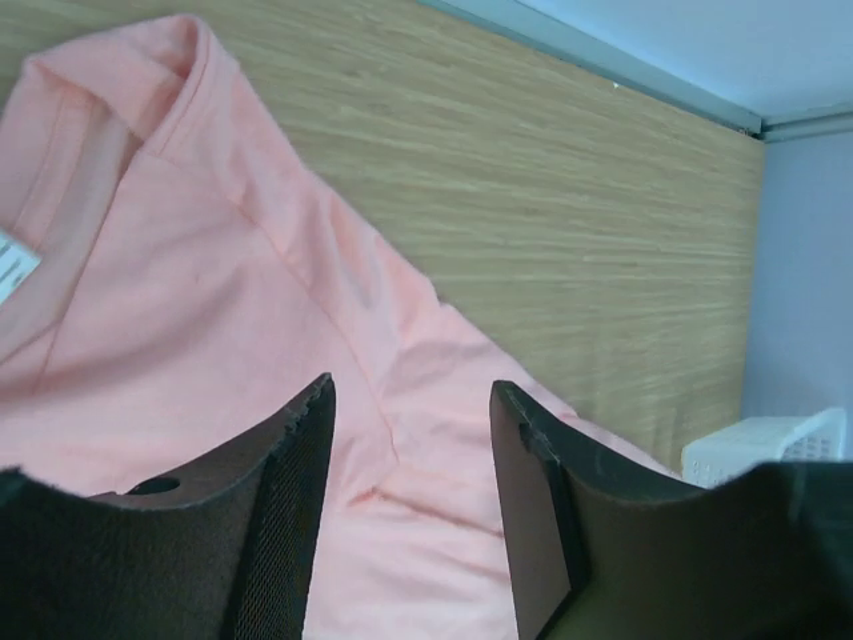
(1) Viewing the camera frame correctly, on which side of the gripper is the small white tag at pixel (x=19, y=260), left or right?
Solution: Left.
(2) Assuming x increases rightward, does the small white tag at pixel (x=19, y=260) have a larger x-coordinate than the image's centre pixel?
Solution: No.
